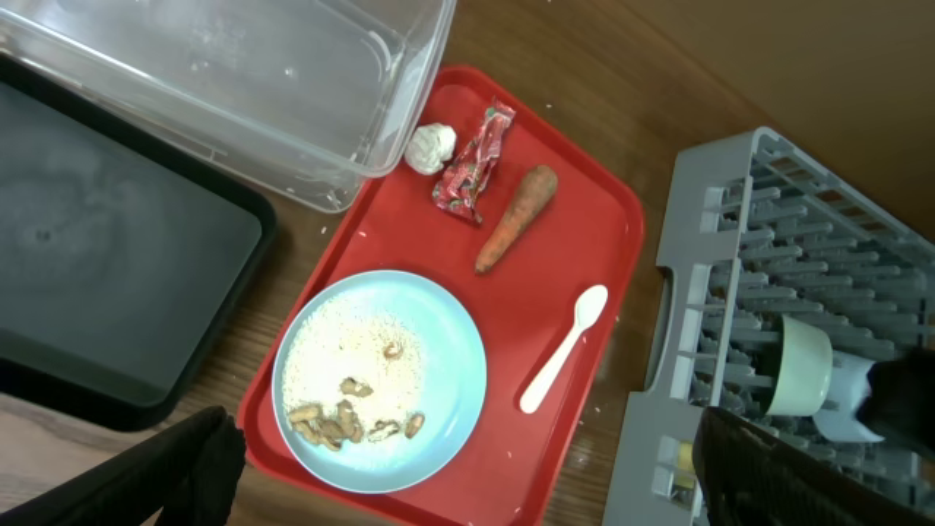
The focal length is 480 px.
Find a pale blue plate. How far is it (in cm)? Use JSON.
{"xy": [371, 468], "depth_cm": 39.7}
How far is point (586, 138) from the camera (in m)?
0.544
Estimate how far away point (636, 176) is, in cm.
57.0
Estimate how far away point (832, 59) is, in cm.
58.1
